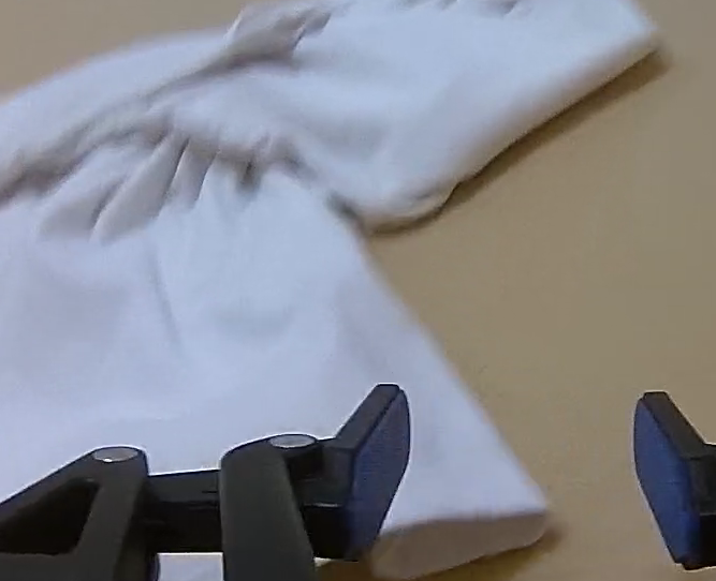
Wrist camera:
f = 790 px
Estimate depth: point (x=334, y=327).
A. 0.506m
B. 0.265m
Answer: B.
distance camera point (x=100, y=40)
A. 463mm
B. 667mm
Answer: B.
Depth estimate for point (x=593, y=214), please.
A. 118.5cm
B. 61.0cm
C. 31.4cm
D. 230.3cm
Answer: C.
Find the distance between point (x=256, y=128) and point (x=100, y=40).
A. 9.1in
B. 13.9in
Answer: B.
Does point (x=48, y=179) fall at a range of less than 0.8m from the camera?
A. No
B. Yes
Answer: B.
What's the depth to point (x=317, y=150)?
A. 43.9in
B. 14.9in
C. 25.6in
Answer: B.
